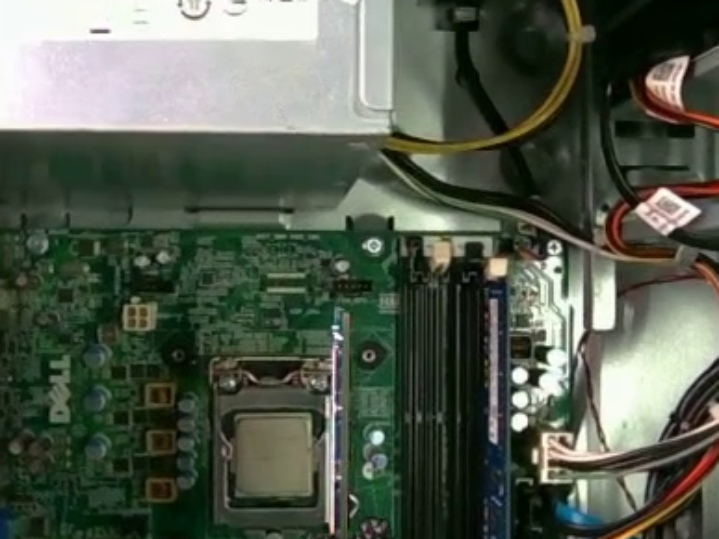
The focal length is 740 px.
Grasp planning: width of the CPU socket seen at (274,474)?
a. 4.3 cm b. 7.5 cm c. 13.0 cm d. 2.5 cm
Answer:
a.
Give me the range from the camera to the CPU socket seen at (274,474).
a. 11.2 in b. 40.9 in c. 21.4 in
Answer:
a.
